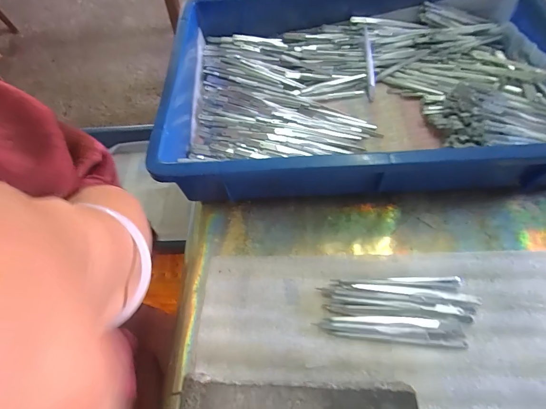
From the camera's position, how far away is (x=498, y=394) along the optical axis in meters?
0.25

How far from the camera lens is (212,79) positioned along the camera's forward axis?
1.441 feet

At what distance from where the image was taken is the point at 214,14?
449 mm

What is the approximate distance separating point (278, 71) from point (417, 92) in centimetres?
17.6

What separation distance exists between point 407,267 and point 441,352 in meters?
0.07

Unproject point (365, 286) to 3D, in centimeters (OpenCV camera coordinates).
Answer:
(8.1, 7.2, 29.4)

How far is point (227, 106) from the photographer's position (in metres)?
0.41

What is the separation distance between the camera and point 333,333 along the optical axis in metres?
0.28

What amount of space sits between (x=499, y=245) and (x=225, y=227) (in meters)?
0.27

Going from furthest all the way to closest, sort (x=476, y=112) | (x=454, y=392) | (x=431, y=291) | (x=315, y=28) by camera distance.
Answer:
(x=315, y=28), (x=476, y=112), (x=431, y=291), (x=454, y=392)

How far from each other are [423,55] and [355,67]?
0.278 feet

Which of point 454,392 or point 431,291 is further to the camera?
point 431,291

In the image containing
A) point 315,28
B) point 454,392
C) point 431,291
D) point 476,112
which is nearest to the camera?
point 454,392

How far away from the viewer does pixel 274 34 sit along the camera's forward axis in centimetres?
46.3

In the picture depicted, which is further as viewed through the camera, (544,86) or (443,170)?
(544,86)

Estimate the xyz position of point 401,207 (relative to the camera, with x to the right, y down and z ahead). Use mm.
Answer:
(132, 3, 346)

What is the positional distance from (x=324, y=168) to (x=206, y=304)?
0.524 feet

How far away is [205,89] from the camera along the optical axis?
0.44 m

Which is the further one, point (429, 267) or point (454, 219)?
point (454, 219)

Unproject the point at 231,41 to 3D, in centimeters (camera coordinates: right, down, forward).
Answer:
(-5.9, -22.9, 47.3)

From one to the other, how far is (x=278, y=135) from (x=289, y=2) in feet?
0.63

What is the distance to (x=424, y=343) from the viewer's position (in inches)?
10.73

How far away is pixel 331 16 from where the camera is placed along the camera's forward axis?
0.44m
